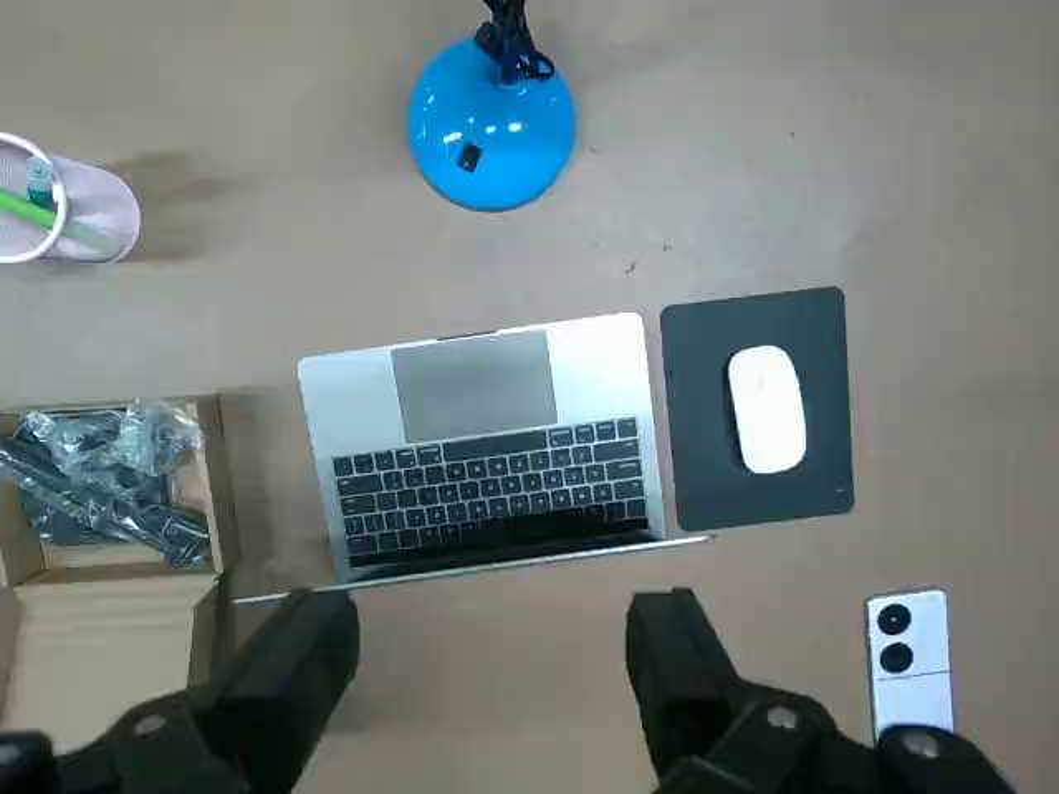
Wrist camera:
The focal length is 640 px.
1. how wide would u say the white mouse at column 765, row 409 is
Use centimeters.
Looks like 5.8 centimeters.
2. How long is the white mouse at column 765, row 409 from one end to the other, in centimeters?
Best guess, 11.3 centimeters.
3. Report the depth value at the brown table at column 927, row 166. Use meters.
Looks like 0.544 meters.
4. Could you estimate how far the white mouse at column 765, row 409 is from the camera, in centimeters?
Its depth is about 55.0 centimeters.
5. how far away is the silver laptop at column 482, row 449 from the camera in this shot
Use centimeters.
About 57.4 centimeters from the camera.
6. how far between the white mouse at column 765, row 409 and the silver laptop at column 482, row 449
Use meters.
Estimated: 0.249 meters.
